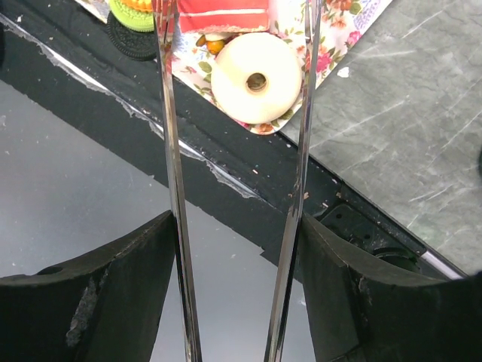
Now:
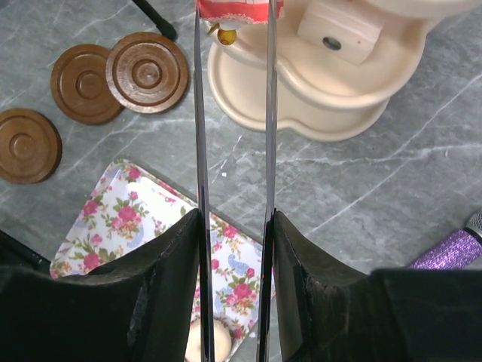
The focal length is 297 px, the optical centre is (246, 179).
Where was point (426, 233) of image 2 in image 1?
out of view
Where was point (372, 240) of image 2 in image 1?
out of view
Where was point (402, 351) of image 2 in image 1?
on the gripper
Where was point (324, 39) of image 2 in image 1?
out of view
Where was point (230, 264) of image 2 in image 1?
out of view
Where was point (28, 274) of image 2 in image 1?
on the gripper
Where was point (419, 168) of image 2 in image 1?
out of view
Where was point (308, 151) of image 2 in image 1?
out of view
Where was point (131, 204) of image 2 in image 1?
out of view
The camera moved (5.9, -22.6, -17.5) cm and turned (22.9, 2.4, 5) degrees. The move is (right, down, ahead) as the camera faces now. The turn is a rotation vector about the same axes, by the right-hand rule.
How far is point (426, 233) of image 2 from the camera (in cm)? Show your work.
Match in image 1: out of view, so can't triangulate
Depth: about 42.2 cm
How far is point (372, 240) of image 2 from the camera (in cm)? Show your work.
Match in image 1: out of view, so can't triangulate
Depth: about 42.6 cm
